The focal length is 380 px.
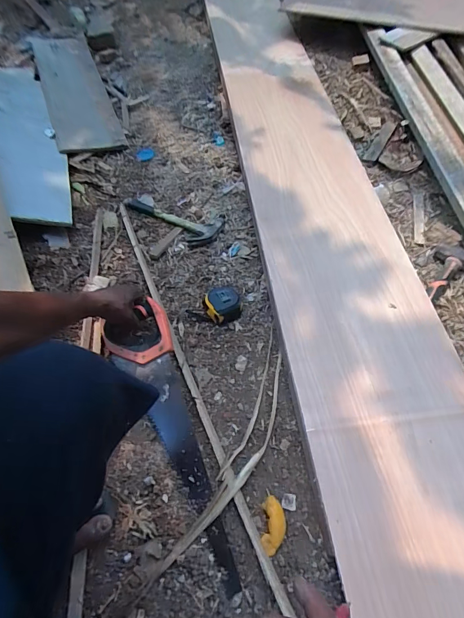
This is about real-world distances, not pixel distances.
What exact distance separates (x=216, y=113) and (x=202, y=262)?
0.65 m

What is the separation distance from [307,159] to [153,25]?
4.208 ft

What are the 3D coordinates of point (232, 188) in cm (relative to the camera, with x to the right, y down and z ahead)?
(0.2, -34.6, 108.2)

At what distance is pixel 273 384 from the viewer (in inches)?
29.41

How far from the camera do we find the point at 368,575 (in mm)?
535

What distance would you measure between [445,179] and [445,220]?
105 mm

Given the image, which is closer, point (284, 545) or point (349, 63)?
point (284, 545)

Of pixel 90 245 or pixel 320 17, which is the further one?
pixel 320 17

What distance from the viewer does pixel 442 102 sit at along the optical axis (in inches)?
45.26

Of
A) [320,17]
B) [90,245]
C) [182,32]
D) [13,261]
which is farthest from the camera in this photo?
[182,32]

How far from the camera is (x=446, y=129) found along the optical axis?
1.03 meters

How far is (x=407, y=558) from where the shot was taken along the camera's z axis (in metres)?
0.55

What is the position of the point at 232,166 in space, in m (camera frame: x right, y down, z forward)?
(0.003, -0.431, 1.144)

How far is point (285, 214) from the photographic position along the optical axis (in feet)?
3.10

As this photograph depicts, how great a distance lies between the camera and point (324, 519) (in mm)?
599

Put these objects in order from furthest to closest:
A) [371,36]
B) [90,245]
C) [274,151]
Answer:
1. [371,36]
2. [274,151]
3. [90,245]

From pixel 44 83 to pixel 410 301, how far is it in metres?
1.50

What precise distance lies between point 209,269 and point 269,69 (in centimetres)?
91.7

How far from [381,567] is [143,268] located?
731 mm

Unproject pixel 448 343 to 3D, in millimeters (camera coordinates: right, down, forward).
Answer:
(448, 72, 781)

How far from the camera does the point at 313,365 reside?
2.347 ft

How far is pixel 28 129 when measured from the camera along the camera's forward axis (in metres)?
1.16
